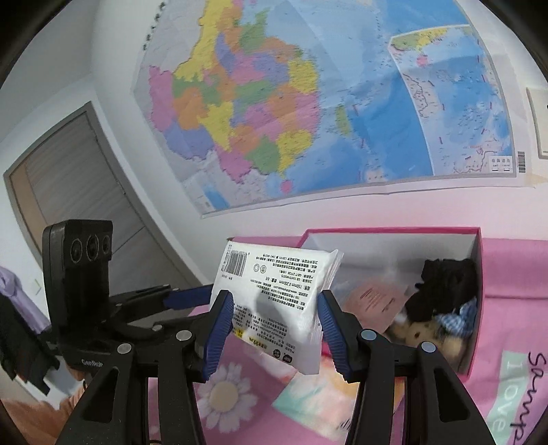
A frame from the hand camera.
Distance of pixel 448,300 from the lens? (in inches)
=> 6
the depth at pixel 200,124? (in inches)
=> 17
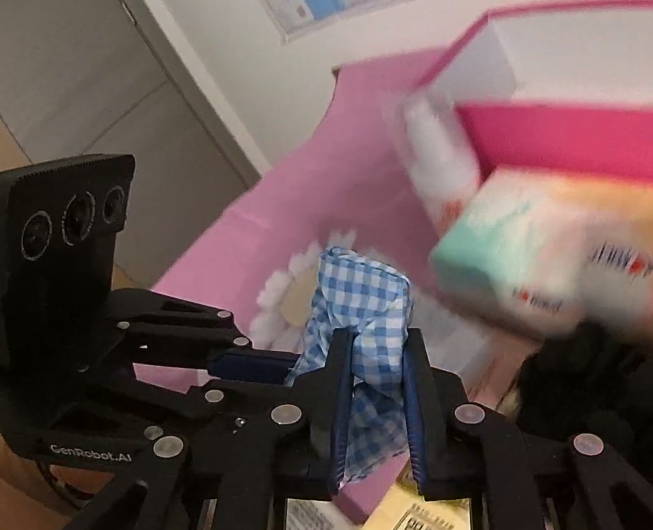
Distance of pixel 251,185 from the lens? (in inches)
=> 62
the depth at pixel 572,196? (in inches)
=> 7
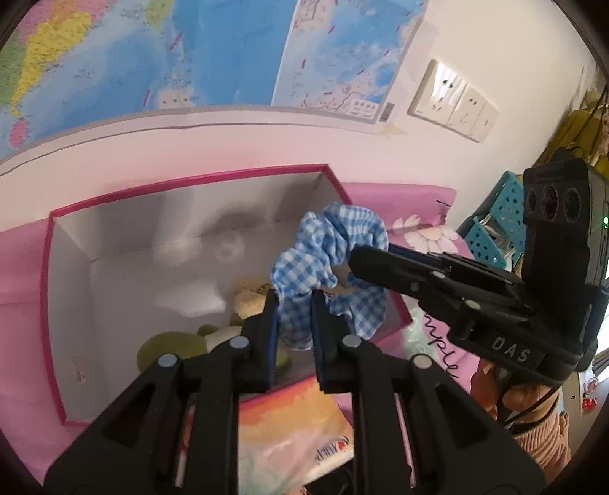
Distance of pixel 461,208 from the lens? (in inches)
=> 23
the depth at pixel 456,211? (in inches)
=> 23
